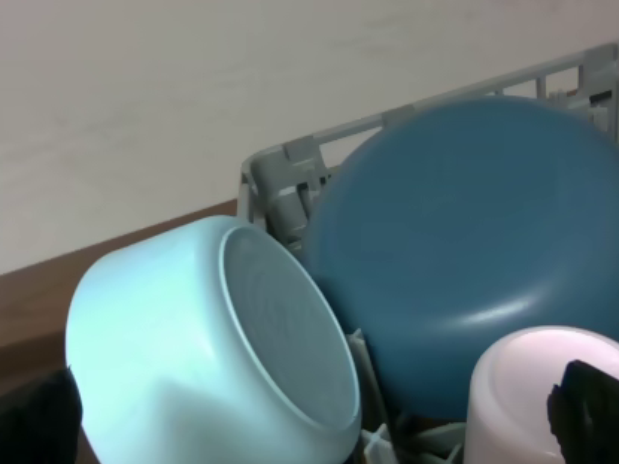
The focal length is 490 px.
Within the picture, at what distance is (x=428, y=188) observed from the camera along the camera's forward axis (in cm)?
25.8

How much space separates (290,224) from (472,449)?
12.68 inches

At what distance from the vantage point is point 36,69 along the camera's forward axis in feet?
1.712

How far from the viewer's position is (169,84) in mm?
548

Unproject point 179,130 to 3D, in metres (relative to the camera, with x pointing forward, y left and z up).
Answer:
(0.573, 0.154, 0.120)

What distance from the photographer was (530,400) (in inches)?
5.79

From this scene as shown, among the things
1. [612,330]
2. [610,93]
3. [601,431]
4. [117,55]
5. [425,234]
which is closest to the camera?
[601,431]

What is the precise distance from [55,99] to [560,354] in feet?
1.838

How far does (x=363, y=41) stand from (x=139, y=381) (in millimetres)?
509

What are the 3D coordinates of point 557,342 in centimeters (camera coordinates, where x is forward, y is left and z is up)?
(16.4, -8.4, -3.8)

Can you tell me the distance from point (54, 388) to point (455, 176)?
215 millimetres

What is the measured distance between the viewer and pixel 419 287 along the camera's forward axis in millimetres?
227

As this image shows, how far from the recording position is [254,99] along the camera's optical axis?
56.9 centimetres

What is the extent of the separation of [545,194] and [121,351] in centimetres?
19.1

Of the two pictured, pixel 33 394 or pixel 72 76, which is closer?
pixel 33 394

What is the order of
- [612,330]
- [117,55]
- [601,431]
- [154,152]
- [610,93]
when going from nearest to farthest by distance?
[601,431], [612,330], [610,93], [117,55], [154,152]

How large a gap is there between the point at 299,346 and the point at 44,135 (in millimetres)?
514

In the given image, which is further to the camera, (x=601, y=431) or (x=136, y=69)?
(x=136, y=69)

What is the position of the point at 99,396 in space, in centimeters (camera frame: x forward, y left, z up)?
(13.5, 5.9, -4.6)

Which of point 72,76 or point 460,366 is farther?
point 72,76

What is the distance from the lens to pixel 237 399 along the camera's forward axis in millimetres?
132

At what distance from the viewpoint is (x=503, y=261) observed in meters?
0.215

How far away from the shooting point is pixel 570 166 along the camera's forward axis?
0.228m
